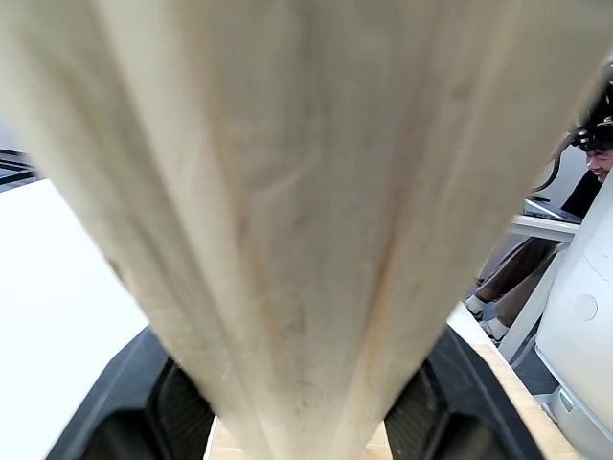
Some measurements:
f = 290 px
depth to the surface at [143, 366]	62 mm
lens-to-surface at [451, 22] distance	35 mm
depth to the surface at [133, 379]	60 mm
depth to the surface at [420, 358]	61 mm
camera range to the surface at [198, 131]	41 mm
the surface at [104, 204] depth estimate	45 mm
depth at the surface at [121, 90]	39 mm
